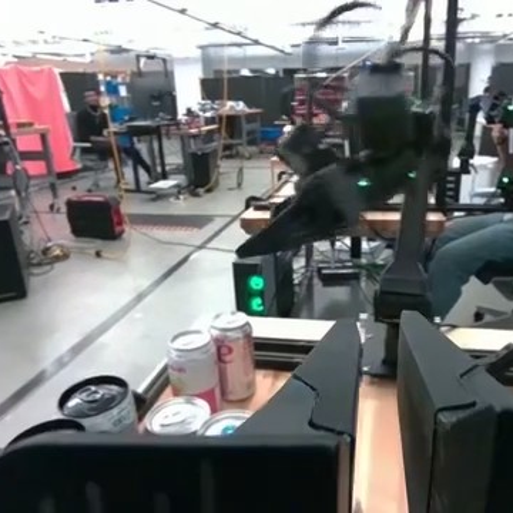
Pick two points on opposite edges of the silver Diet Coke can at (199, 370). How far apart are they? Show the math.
Actual size ≈ 6.1 cm
Edges: (170, 374), (217, 369)
Apparent size = √((217 - 170)² + (374 - 369)²) = 47 px
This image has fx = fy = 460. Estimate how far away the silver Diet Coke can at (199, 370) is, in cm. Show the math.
Distance from the camera = focal length × actual size / apparent size = 460 × 6.1 / 47 = 59.7 cm
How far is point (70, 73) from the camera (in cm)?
504.2
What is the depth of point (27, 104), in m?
4.664
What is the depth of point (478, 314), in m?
2.219
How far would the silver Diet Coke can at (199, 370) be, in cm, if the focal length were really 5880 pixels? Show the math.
Distance from the camera = focal length × actual size / apparent size = 5880 × 6.1 / 47 = 763.1 cm
